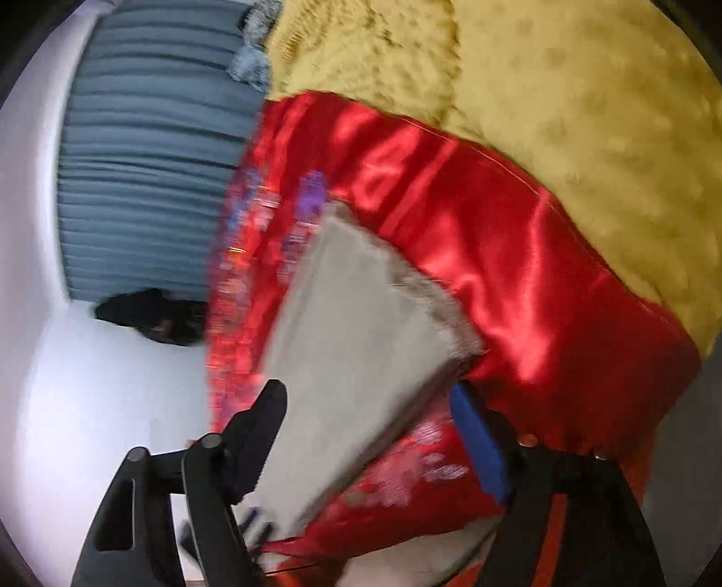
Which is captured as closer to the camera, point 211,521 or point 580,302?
point 211,521

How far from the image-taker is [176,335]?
234.3 cm

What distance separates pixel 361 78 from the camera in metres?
0.272

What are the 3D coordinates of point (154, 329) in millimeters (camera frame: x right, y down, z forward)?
(-2022, 313, 2170)

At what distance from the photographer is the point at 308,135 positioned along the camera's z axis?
0.390 m

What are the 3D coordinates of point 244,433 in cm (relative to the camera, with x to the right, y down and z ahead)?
(-3.7, 4.3, 7.5)

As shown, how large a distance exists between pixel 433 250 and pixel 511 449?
112 millimetres

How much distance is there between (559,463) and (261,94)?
2384 mm

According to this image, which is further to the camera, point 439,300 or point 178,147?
point 178,147

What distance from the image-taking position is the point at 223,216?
61.97 inches

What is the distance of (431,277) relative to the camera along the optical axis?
0.150 metres

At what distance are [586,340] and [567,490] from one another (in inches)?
2.22

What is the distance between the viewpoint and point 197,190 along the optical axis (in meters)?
2.038

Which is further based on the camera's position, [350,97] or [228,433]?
[350,97]

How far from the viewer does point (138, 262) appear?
7.023ft

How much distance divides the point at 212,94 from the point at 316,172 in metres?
2.111

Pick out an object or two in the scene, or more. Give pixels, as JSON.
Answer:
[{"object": "pants", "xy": [357, 343]}]

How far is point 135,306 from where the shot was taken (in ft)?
6.937
